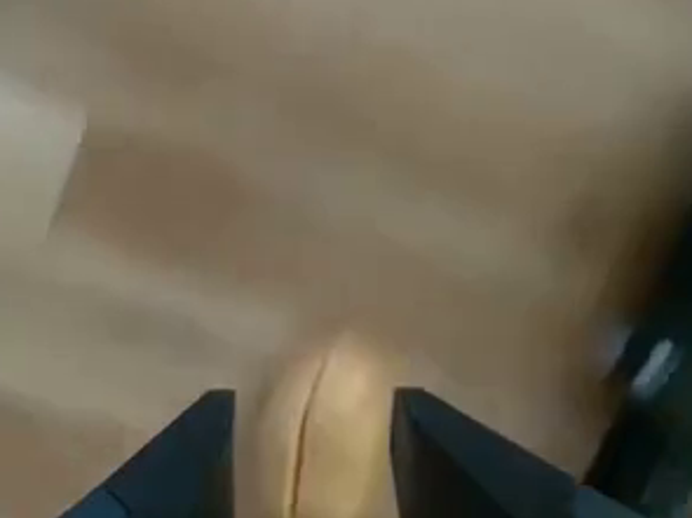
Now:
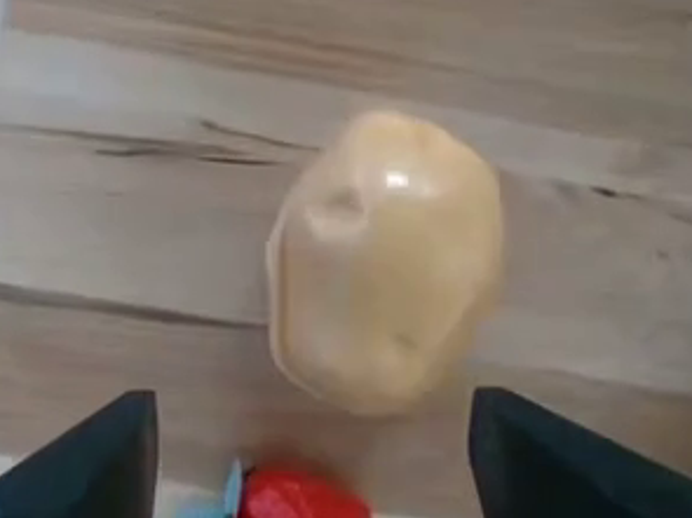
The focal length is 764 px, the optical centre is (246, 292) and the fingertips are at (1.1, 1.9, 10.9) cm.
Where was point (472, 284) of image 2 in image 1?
[370, 470]
